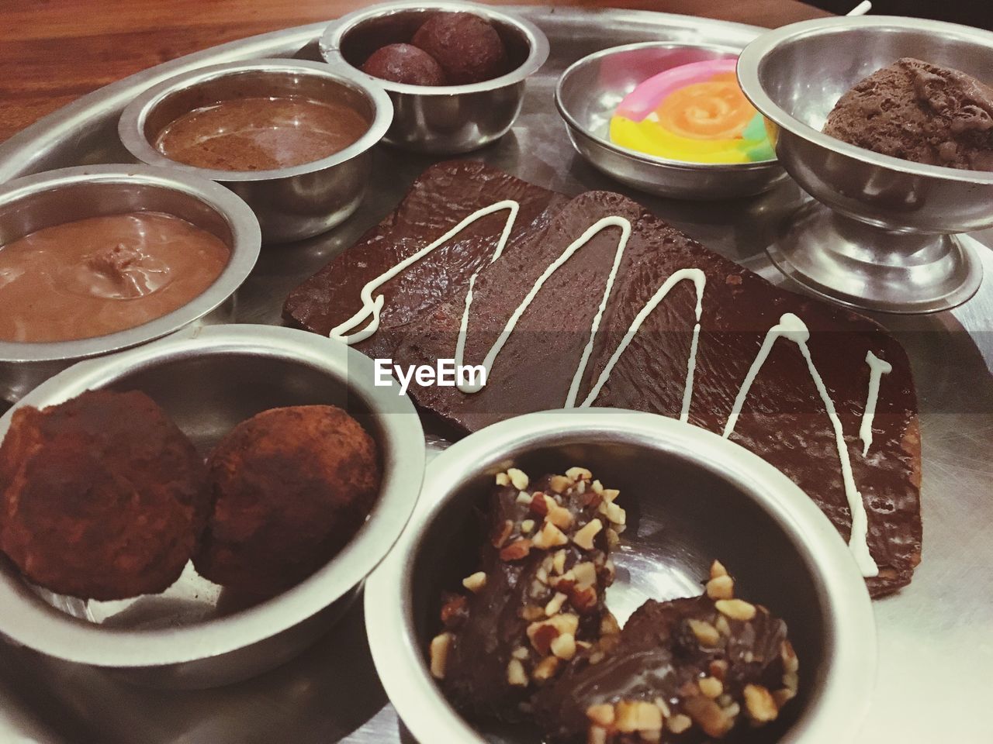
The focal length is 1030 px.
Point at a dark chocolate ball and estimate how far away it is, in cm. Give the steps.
Position in the image: (463, 46)
Edges: (421, 25), (506, 68)
Size in pixels = √((506 − 421)² + (68 − 25)²) = 95 px
Actual size ≈ 3.2 cm
Depth = focal length × actual size ÷ size in pixels = 1030 × 3.2 ÷ 95 = 34.7 cm
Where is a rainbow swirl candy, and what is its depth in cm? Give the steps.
Position in the image: (693, 117)
Edges: (616, 111), (765, 125)
Size in pixels = √((765 − 616)² + (125 − 111)²) = 150 px
Actual size ≈ 5.1 cm
Depth = focal length × actual size ÷ size in pixels = 1030 × 5.1 ÷ 150 = 35.0 cm
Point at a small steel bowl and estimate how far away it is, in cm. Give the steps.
Position in the image: (280, 187)
Edges: (131, 101), (369, 167)
Size in pixels = √((369 − 131)² + (167 − 101)²) = 247 px
Actual size ≈ 7.5 cm
Depth = focal length × actual size ÷ size in pixels = 1030 × 7.5 ÷ 247 = 31.3 cm
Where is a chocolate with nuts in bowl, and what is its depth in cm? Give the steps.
Position in the image: (528, 592)
Edges: (471, 711), (588, 471)
Size in pixels = √((588 − 471)² + (711 − 471)²) = 267 px
Actual size ≈ 5.4 cm
Depth = focal length × actual size ÷ size in pixels = 1030 × 5.4 ÷ 267 = 20.8 cm
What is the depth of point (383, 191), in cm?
34.7
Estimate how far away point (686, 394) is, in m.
0.27
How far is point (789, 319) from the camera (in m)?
0.28
